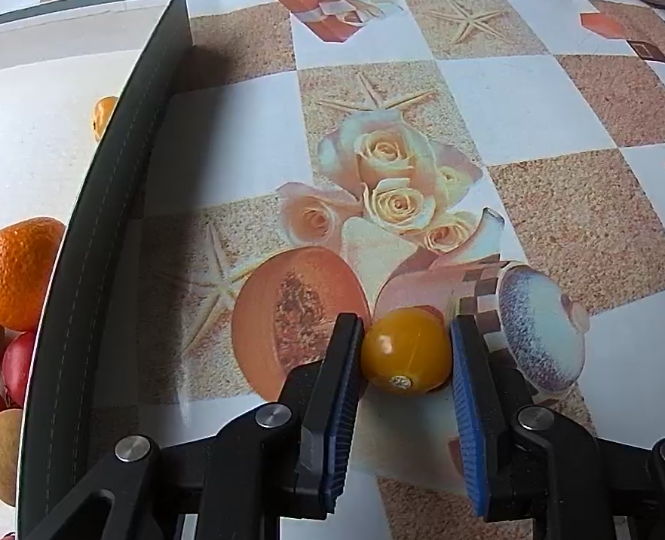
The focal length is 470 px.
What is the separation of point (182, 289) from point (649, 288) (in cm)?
15.4

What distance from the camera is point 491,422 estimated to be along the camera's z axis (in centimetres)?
7.5

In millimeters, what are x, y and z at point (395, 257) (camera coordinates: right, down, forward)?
(20, -4, 144)

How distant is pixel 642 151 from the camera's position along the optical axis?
16.2cm

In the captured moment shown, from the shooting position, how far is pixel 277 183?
159 millimetres

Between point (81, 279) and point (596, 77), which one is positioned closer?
point (81, 279)

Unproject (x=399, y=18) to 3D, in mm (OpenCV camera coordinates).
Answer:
(31, -127, 209)

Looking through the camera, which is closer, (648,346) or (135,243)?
(648,346)

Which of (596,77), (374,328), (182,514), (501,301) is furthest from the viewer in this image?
(596,77)

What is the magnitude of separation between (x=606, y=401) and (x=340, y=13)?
8.29 inches

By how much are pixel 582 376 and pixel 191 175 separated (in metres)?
0.15

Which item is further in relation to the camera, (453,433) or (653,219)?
(653,219)

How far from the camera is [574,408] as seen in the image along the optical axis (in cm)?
11.7

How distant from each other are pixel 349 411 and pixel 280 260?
0.06 metres

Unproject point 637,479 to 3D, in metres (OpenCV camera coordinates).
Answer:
(0.049, 0.038, 0.060)

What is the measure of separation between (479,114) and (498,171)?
31 millimetres

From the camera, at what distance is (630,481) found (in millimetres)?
60

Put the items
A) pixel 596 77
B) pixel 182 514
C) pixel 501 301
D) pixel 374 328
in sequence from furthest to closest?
pixel 596 77
pixel 501 301
pixel 374 328
pixel 182 514

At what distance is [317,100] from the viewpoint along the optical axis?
0.18 metres

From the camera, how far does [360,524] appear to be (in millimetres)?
107

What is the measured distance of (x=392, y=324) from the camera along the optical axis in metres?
0.11

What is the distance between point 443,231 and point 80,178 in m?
0.14

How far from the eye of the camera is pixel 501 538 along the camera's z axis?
0.10 meters
